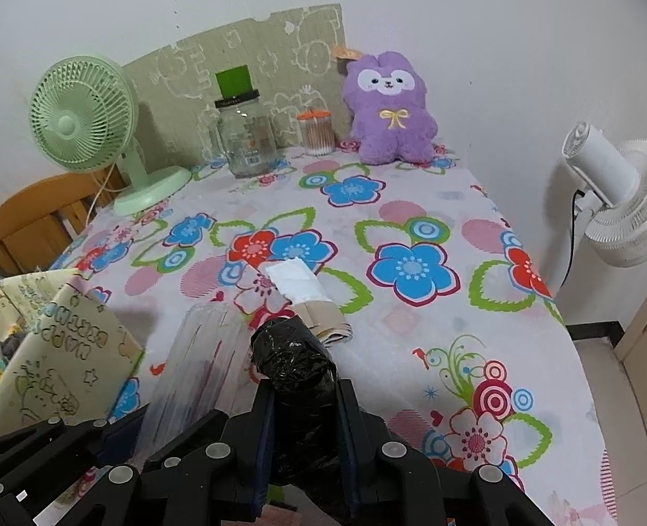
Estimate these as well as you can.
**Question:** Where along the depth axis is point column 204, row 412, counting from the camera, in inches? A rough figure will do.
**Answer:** 5 inches

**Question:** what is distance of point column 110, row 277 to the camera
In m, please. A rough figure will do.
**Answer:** 0.35 metres

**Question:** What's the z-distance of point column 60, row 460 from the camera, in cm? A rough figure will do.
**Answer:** 8 centimetres

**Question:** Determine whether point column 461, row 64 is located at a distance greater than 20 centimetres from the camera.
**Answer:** yes

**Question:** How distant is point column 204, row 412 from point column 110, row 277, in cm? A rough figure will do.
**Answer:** 32 centimetres

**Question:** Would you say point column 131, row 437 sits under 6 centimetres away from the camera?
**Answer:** no

